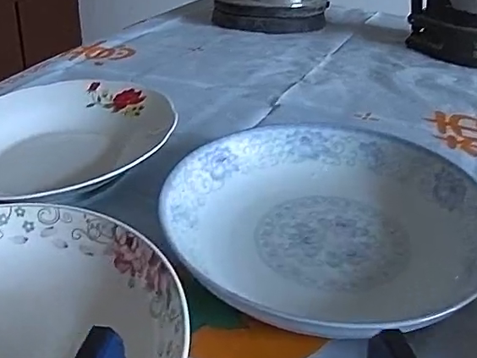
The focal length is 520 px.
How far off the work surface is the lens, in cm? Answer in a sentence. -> It's 17.0 cm up.
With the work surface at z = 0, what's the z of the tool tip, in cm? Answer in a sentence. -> I'd estimate 6.9 cm.
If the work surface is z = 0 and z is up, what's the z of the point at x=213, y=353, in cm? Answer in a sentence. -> It's 0.0 cm up.
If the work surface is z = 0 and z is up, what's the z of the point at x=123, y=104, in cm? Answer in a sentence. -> It's 2.2 cm up.
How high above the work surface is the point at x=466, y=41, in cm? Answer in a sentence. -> Its height is 3.1 cm.
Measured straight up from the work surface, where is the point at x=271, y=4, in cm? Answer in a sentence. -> It's 3.7 cm up.
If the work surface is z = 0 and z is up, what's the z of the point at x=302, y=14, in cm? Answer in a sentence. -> Its height is 2.3 cm.
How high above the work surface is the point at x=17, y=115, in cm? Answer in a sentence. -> Its height is 1.9 cm.
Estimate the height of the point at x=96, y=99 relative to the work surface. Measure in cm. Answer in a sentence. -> It's 2.2 cm up.
